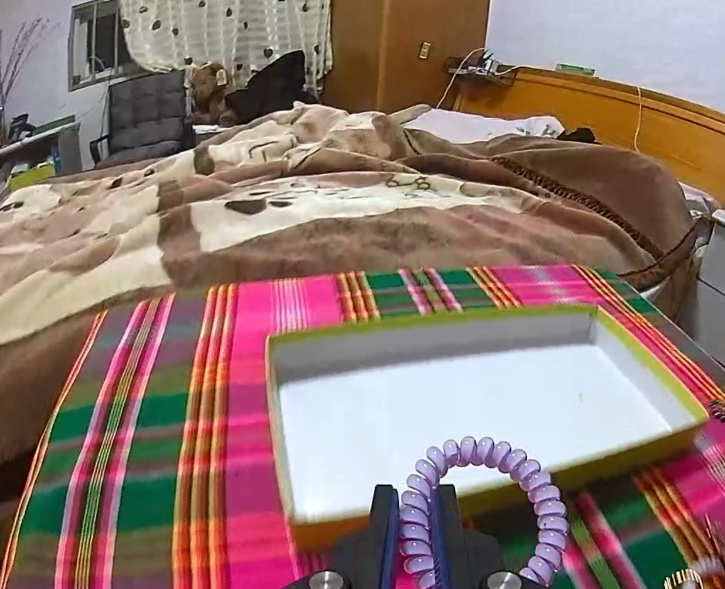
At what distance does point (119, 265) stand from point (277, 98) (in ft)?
6.476

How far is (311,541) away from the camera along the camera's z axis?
179mm

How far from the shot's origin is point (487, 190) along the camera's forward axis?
980mm

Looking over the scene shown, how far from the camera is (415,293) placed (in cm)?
41.5

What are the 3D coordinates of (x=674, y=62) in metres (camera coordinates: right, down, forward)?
(0.981, -0.862, 1.042)

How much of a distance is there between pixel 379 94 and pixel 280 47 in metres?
0.905

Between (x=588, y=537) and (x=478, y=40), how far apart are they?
2.287 m

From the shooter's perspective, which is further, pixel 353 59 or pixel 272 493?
pixel 353 59

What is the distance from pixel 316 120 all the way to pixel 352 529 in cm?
136.6

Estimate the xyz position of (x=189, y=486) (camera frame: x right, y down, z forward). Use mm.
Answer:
(-102, 103, 217)

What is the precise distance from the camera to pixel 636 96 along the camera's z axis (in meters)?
1.165

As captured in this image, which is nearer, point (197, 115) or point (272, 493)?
point (272, 493)

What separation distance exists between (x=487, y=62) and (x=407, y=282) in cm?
180.0

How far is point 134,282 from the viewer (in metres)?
0.566

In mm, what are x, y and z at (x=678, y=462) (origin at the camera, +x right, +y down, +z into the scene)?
(217, 107, 226)

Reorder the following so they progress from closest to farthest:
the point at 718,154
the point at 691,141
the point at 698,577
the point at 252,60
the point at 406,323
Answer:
the point at 698,577
the point at 406,323
the point at 718,154
the point at 691,141
the point at 252,60

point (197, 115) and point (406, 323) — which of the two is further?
point (197, 115)

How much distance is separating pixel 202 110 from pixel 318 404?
2.390 metres

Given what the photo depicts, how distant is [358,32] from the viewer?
77.10 inches

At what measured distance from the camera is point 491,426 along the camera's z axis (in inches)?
10.24

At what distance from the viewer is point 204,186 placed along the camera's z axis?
3.003 ft

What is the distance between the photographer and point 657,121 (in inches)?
43.62

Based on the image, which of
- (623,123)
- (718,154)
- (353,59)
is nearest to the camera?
(718,154)
